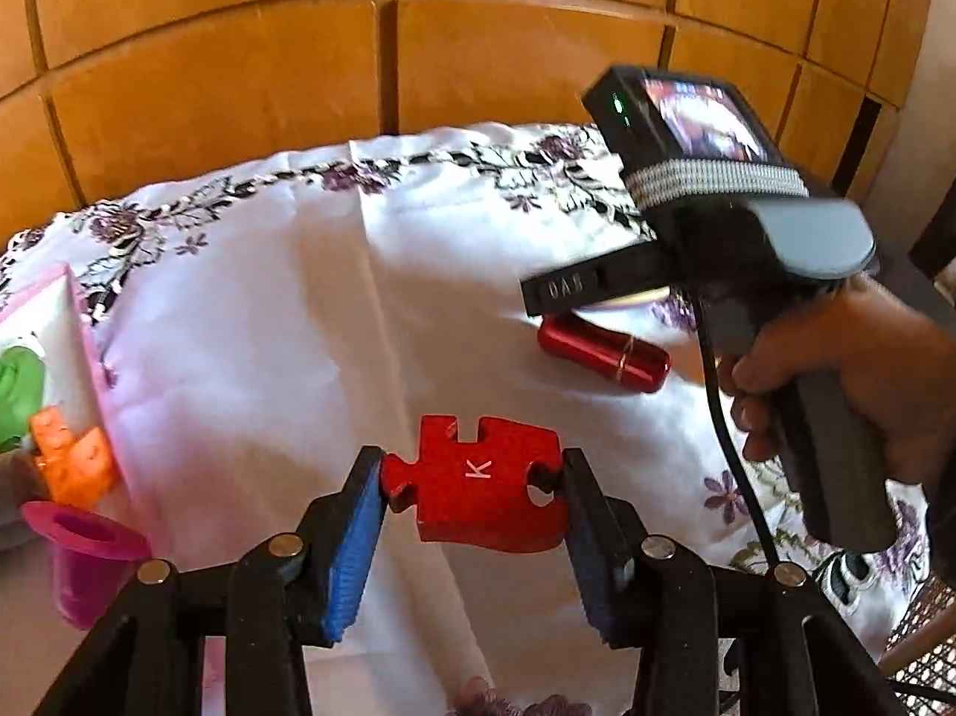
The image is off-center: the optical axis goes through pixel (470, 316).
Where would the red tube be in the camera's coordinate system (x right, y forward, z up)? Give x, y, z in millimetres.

(70, 232, -9)

